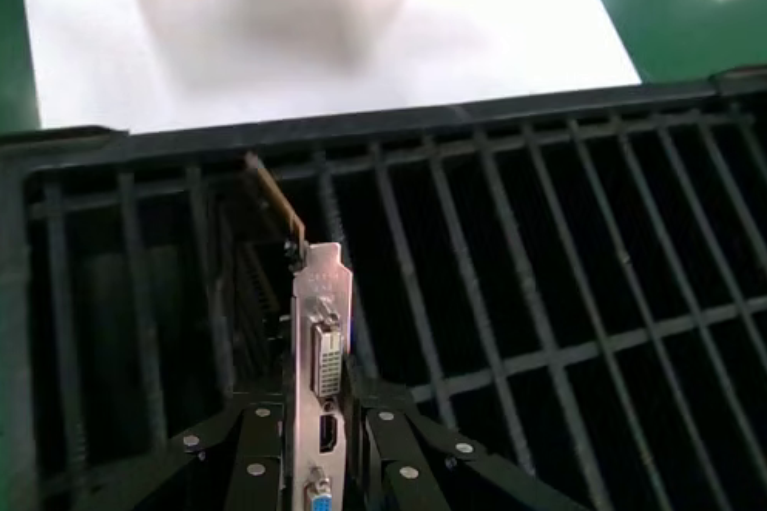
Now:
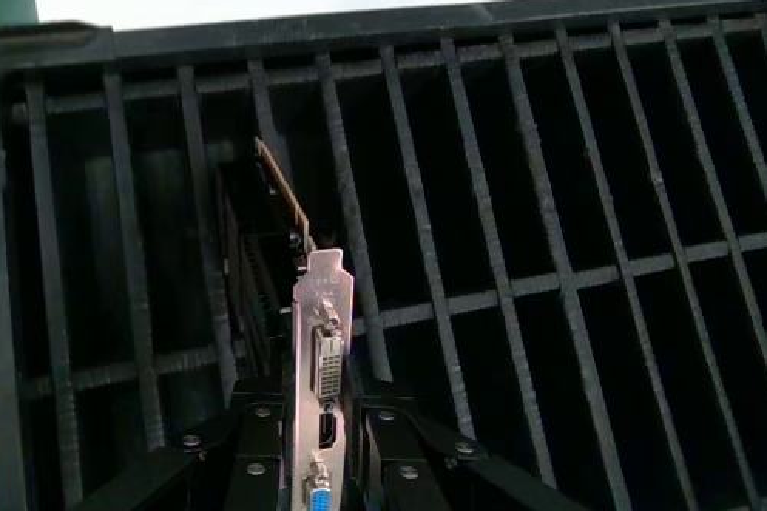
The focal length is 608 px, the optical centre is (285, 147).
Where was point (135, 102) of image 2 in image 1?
[145, 200]
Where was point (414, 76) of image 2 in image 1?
[400, 170]
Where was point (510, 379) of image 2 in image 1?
[509, 458]
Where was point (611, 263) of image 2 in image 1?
[592, 339]
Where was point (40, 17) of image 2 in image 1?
[43, 121]
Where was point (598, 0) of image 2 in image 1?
[557, 100]
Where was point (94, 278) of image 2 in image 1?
[98, 375]
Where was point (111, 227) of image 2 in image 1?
[113, 323]
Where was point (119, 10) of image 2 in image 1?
[118, 113]
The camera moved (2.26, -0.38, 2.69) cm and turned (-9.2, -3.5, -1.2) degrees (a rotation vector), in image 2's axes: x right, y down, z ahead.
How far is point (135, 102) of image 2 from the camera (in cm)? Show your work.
Match in image 1: (145, 200)
Lens distortion: small
Corrected for the turn = (145, 200) rotated by (9.2, 3.5, 1.2) degrees = (184, 100)
Shift in x = 184 - 135 = 49 px
Pixels from centre = 184 - 285 = -101 px
Depth = (focal length * move right - pixels from centre * move ahead) / shift = (608 * 2.26 - (-101) * 2.69) / 49 = (1374.08 - (-271.69)) / 49 = 1645.77 / 49 = 33.6 cm
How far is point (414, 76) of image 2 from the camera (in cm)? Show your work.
Match in image 1: (400, 170)
Lens distortion: small
Corrected for the turn = (400, 170) rotated by (9.2, 3.5, 1.2) degrees = (440, 74)
Shift in x = 440 - 414 = 26 px
Pixels from centre = 440 - 285 = 155 px
Depth = (focal length * move right - pixels from centre * move ahead) / shift = (608 * 2.26 - 155 * 2.69) / 26 = (1374.08 - 416.95) / 26 = 957.13 / 26 = 36.8 cm
